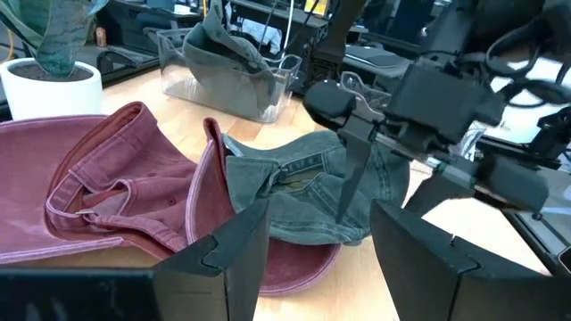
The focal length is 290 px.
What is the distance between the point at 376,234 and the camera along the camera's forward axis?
97 millimetres

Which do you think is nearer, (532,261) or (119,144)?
(119,144)

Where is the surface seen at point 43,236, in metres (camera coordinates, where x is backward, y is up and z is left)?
(-0.220, -0.056, 0.188)

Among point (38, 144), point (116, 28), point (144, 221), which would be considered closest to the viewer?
point (144, 221)

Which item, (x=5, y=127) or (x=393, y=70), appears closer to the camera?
(x=5, y=127)

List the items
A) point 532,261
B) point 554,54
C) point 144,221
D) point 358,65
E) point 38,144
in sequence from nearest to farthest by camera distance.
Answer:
point 554,54 < point 144,221 < point 38,144 < point 532,261 < point 358,65

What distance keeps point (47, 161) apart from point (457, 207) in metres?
0.522

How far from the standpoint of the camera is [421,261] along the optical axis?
0.070 meters

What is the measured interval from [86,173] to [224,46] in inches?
11.12

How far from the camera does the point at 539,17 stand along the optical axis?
0.168 metres

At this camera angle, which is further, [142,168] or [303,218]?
[142,168]

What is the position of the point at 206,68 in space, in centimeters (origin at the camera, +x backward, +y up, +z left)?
(-48.6, 16.2, 13.7)

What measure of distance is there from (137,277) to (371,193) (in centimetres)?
23.7

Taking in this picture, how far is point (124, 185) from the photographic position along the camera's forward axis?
26.8 centimetres

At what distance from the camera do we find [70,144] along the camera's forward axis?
0.281 m

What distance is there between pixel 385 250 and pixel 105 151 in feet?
0.942

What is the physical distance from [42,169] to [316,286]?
27.7cm

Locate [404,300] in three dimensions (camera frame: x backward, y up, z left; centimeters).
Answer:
(-7.9, -3.8, -3.2)

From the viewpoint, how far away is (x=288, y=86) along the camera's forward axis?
52.2 cm

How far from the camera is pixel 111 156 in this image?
0.286 meters

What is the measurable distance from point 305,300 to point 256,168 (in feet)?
0.392

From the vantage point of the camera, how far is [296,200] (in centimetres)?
25.9

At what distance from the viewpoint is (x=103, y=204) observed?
0.850 ft
